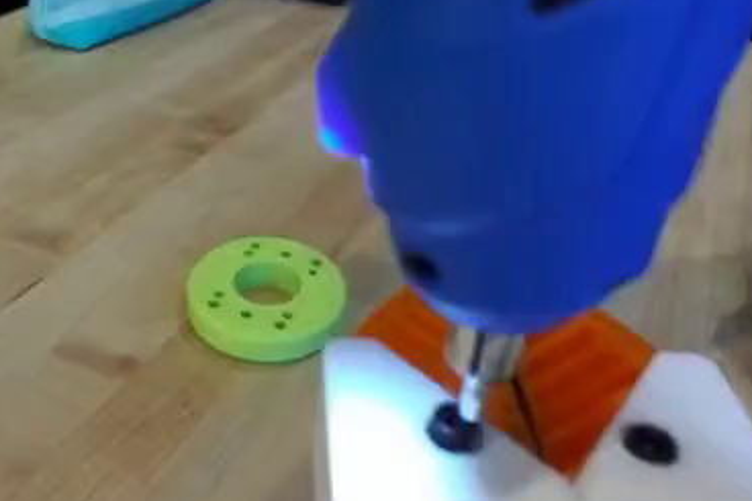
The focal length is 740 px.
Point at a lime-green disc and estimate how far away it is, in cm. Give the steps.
Position in the image: (266, 285)
Opposite edges: (186, 299), (346, 299)
Size in pixels = 346 - 186 = 160 px
Actual size ≈ 8.7 cm
Distance from the camera = focal length · actual size / size in pixels = 740 · 8.7 / 160 = 40.2 cm
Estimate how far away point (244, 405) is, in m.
0.367
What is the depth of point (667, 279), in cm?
47.1
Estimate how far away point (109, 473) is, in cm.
33.1
